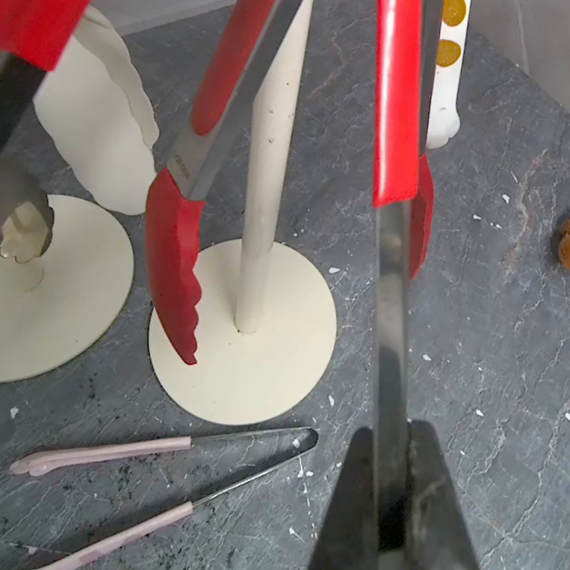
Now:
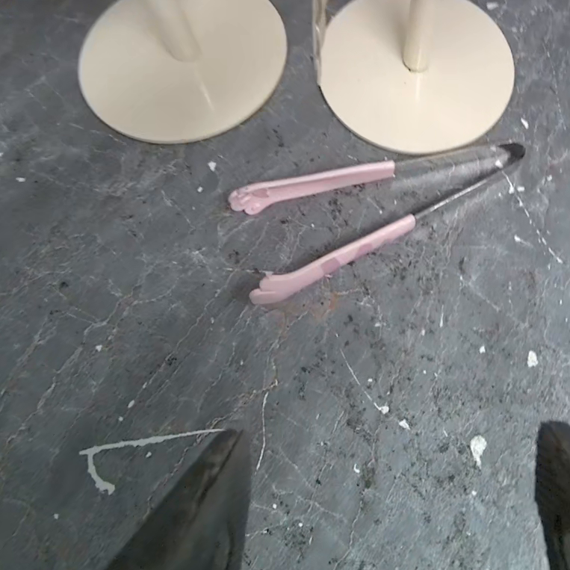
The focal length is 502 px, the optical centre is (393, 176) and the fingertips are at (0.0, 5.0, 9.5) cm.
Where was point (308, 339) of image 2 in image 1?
out of view
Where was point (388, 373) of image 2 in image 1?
out of view
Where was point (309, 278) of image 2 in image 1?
out of view
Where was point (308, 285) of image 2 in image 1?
out of view
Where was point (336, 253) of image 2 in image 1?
[101, 544]
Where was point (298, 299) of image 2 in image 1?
out of view
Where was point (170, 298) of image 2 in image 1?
out of view
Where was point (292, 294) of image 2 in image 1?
out of view
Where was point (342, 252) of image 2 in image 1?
[107, 543]
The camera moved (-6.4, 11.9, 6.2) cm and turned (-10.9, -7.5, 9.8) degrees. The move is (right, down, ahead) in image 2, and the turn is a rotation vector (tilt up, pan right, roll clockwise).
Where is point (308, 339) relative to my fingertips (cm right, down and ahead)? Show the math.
In image 1: out of view, so can't triangulate
Depth ~ 27.3 cm
Right of the camera ~ -4.6 cm
Down from the camera ~ 8.3 cm
Offset = (right, down, depth) - fingertips = (-4.6, 8.3, 27.3) - (0.0, 5.0, 9.5) = (-4.6, 3.3, 17.8) cm
Between the fingers? no
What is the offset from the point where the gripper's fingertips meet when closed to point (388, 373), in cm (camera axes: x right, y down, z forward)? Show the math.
In image 1: out of view, so can't triangulate
Depth ~ 26.7 cm
Right of the camera ~ -0.2 cm
Down from the camera ~ 9.8 cm
Offset = (right, down, depth) - fingertips = (-0.2, 9.8, 26.7) - (0.0, 5.0, 9.5) = (-0.2, 4.8, 17.2) cm
Between the fingers? no
